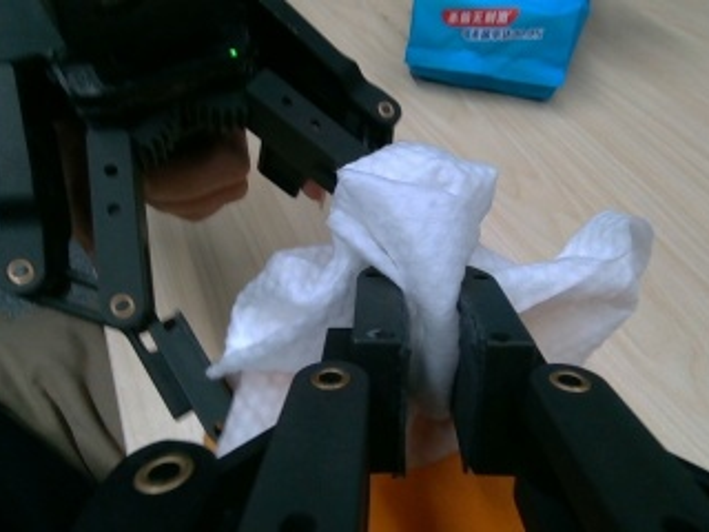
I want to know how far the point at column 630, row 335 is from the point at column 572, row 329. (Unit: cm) about 15.5 cm
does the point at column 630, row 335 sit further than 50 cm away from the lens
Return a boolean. false
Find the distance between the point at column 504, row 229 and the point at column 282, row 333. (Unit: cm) about 20.8 cm
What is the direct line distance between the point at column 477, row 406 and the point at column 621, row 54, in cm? about 41.0 cm
